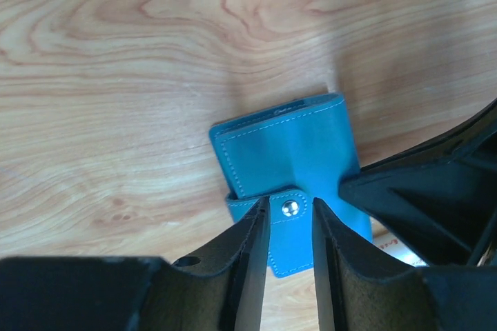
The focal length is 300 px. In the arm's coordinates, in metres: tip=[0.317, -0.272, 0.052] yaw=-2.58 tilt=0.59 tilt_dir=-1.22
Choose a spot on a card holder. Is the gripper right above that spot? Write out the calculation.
Card holder: at (284, 147)
Where the gripper would land: (284, 185)
Gap right in the image ≈ -0.001 m
Gap up in the image ≈ 0.023 m
Image right, in the arm's axes = (cos(yaw), sin(yaw)) = (cos(-2.58), sin(-2.58)) = (-0.846, -0.533)
Image up, in the arm's axes = (-sin(yaw), cos(yaw)) = (0.533, -0.846)
Move = gap right * image right + gap up * image up = -0.001 * (-0.846, -0.533) + 0.023 * (0.533, -0.846) = (0.013, -0.019) m
Target = tip + move = (0.317, -0.272) + (0.013, -0.019) = (0.330, -0.291) m
Length of the move = sqrt(0.013^2 + (-0.019)^2) = 0.023 m
Lined up (within 0.02 m)? 0.023 >= 0.02, so no
